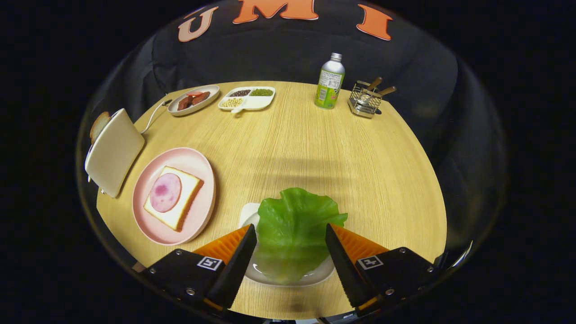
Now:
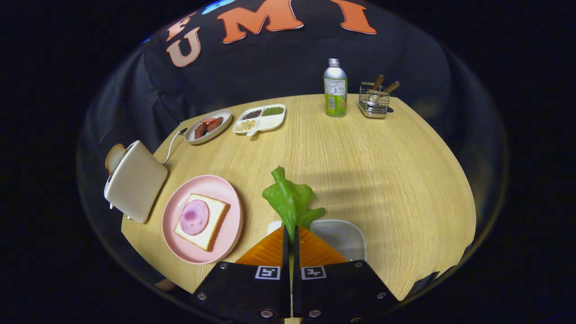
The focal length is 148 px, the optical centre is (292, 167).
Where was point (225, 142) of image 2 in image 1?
[207, 117]
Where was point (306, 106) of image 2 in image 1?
[296, 93]
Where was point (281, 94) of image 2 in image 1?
[274, 78]
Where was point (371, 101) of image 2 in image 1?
[361, 100]
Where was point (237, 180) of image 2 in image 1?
[214, 155]
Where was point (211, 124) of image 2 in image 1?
[197, 98]
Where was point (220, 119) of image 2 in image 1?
[207, 93]
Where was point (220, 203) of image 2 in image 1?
[194, 178]
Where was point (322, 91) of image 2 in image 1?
[316, 81]
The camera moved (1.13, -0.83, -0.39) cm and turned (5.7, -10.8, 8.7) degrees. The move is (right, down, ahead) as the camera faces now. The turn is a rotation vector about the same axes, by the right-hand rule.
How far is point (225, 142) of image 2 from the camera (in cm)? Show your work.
Same point in image 1: (207, 117)
Lens distortion: too large to triangulate
Estimated depth ≈ 40.1 cm
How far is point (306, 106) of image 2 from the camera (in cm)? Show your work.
Same point in image 1: (296, 93)
Lens distortion: too large to triangulate
Estimated depth ≈ 46.1 cm
